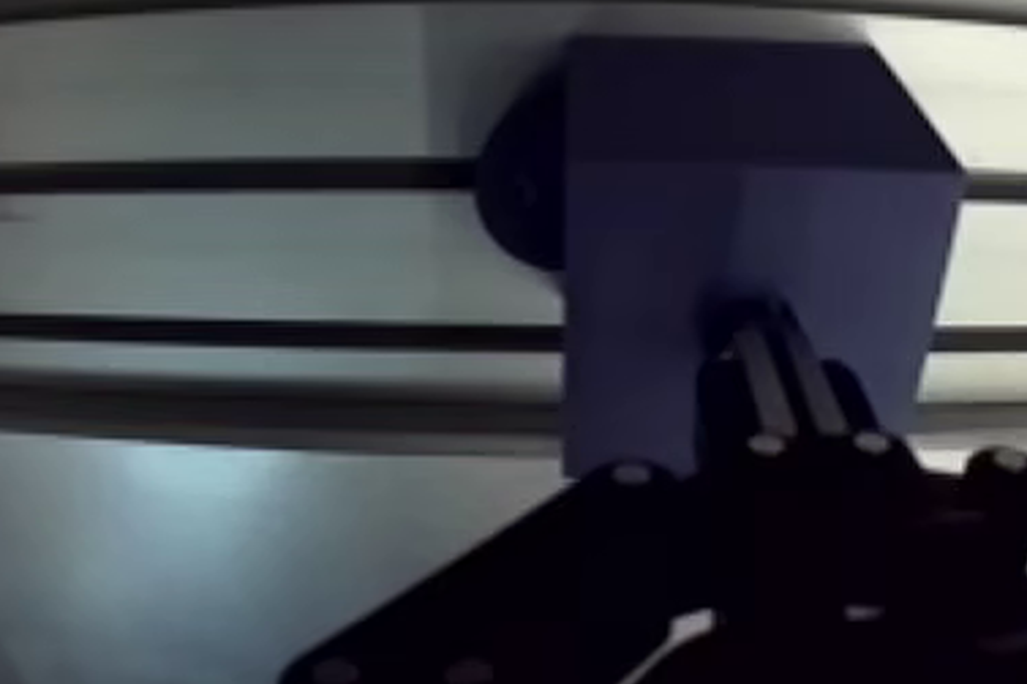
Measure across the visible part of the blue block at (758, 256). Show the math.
Physical size ~ 7.3 cm
Edges: (567, 256), (946, 256)
Apparent size = 946 - 567 = 379 px
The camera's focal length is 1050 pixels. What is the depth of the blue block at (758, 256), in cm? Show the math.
Distance from the camera = focal length * physical size / apparent size = 1050 * 7.3 / 379 = 20.2 cm
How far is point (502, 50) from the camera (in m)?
0.244
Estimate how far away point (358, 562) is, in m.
0.321
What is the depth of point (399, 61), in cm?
24.5
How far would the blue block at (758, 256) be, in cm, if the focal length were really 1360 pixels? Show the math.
Distance from the camera = focal length * physical size / apparent size = 1360 * 7.3 / 379 = 26.2 cm
